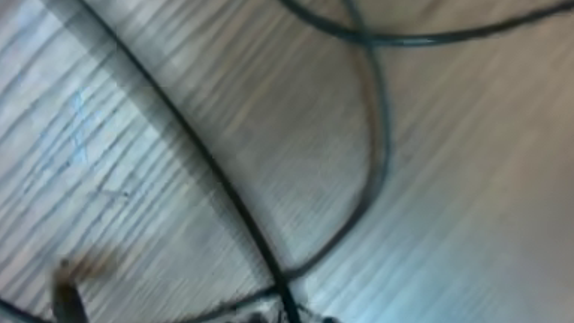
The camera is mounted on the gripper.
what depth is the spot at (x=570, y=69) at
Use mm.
About 231mm
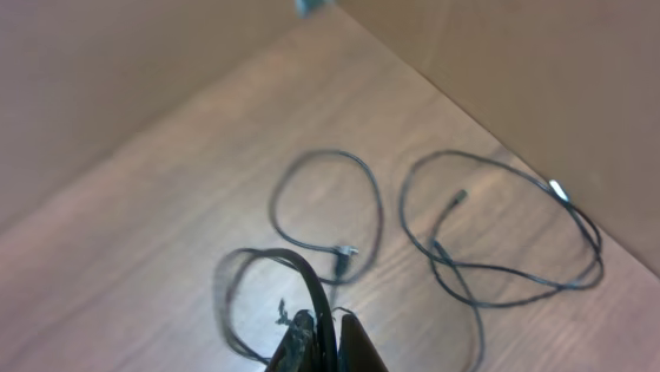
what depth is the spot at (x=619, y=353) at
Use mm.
About 442mm
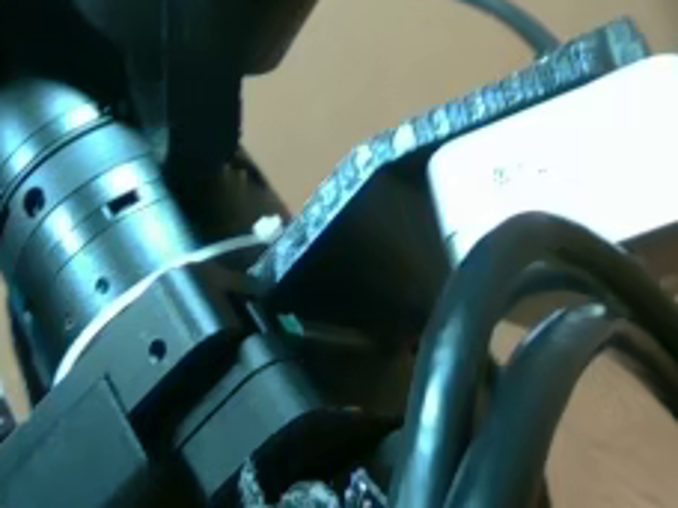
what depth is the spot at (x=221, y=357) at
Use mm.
About 142mm
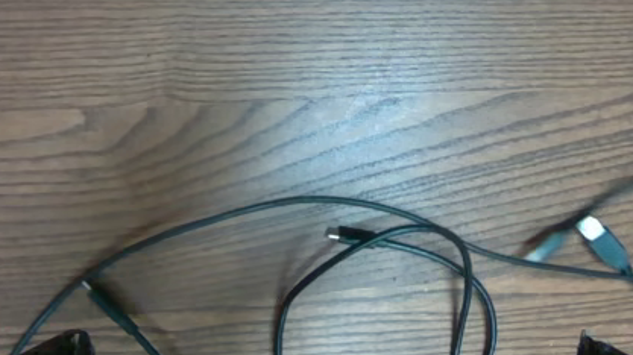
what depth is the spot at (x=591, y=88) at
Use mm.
About 321mm
